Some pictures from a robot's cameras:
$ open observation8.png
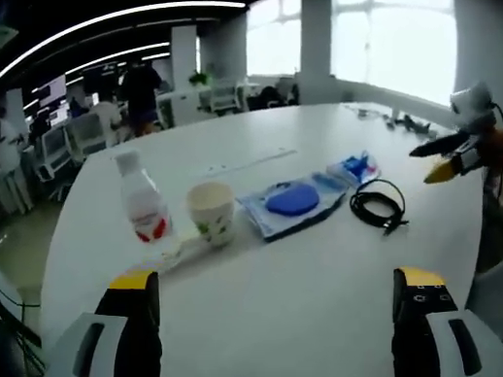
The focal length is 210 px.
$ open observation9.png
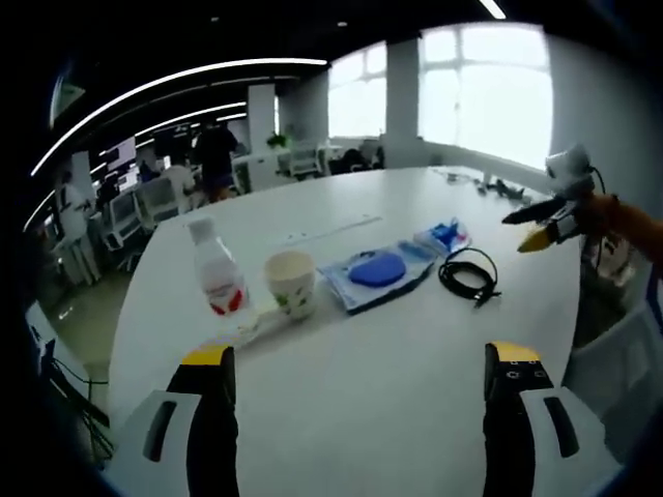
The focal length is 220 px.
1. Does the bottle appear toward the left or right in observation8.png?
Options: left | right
left
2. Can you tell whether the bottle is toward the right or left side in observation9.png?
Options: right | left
left
